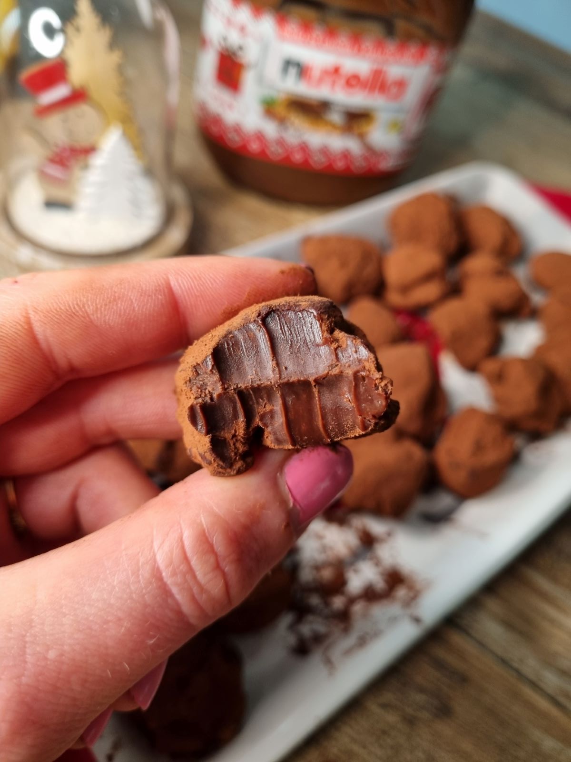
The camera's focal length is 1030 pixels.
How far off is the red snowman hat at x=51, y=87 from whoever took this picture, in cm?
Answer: The camera is 34.6 cm from the red snowman hat at x=51, y=87.
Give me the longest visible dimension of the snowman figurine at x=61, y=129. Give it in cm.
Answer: Probably 5.1 cm.
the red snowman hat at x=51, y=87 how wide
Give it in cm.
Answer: Approximately 2.0 cm.
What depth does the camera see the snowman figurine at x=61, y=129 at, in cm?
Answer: 36.1 cm or so.
